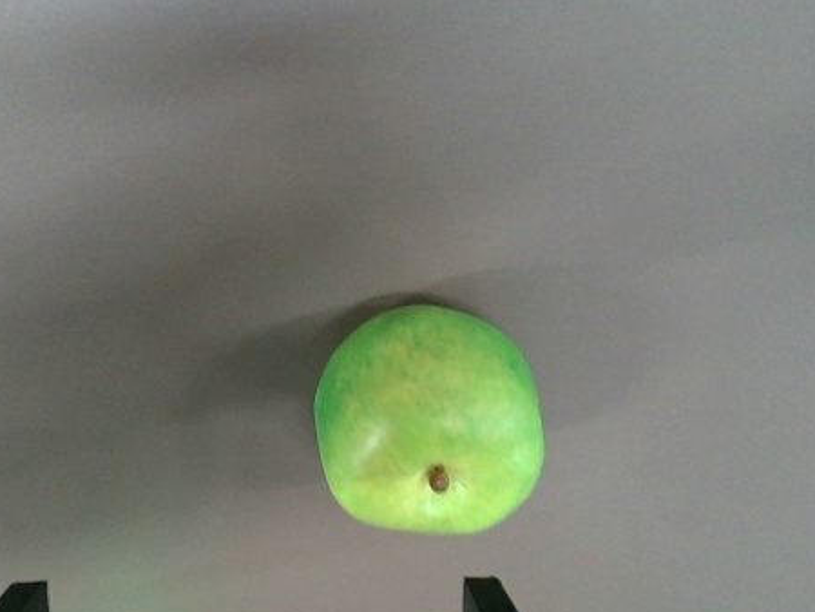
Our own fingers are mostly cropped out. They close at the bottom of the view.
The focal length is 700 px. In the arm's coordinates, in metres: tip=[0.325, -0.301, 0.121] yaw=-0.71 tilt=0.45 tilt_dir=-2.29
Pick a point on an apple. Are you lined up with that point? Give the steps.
Apple: pixel (430, 419)
Where the gripper would land: (271, 313)
Gap right in the image ≈ 0.051 m
Gap up in the image ≈ -0.001 m
Image right, in the arm's axes = (cos(yaw), sin(yaw)) = (cos(-0.71), sin(-0.71)) = (0.758, -0.652)
Image up, in the arm's axes = (-sin(yaw), cos(yaw)) = (0.652, 0.758)
Move = gap right × image right + gap up × image up = 0.051 × (0.758, -0.652) + (-0.001) × (0.652, 0.758) = (0.038, -0.034) m
New position = tip + move = (0.325, -0.301) + (0.038, -0.034) = (0.363, -0.335) m
Length of the move = √(0.038² + (-0.034)²) = 0.051 m
Lined up (within 0.02 m)? 0.051 ≥ 0.02, so no
